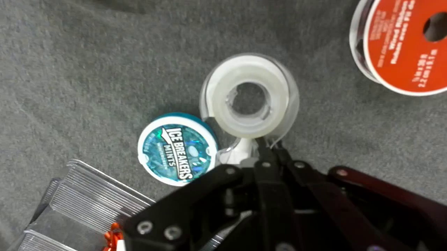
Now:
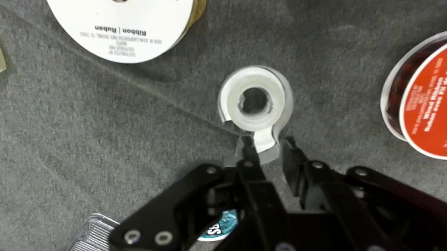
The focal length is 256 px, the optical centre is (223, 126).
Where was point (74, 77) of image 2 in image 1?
[40, 14]
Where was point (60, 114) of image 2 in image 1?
[31, 55]
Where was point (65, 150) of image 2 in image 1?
[40, 93]
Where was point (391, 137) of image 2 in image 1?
[362, 78]
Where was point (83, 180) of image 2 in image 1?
[59, 124]
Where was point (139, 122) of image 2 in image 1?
[108, 62]
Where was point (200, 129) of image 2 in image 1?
[167, 69]
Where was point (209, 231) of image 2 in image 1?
[179, 175]
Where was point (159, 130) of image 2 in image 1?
[127, 71]
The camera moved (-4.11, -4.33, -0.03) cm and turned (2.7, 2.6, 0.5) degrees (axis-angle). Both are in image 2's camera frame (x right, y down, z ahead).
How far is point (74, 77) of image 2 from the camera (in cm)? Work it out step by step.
Same point in image 1: (40, 14)
Lens distortion: small
Corrected for the turn = (40, 14) rotated by (-2.7, -2.6, -0.5) degrees = (25, 26)
Parallax in y = 26 - 77 = -51 px
Pixels from centre = 26 - 126 = -100 px
Depth = (focal length * move down - pixels from centre * move ahead) / parallax = (256 * (-4.33) - (-100) * (-0.03)) / (-51) = (-1108.48 - 3) / (-51) = -1111.48 / (-51) = 21.8 cm
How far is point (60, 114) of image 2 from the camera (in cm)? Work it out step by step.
Same point in image 1: (31, 55)
Lens distortion: small
Corrected for the turn = (31, 55) rotated by (-2.7, -2.6, -0.5) degrees = (14, 67)
Parallax in y = 67 - 114 = -47 px
Pixels from centre = 67 - 126 = -59 px
Depth = (focal length * move down - pixels from centre * move ahead) / parallax = (256 * (-4.33) - (-59) * (-0.03)) / (-47) = (-1108.48 - 1.77) / (-47) = -1110.25 / (-47) = 23.6 cm
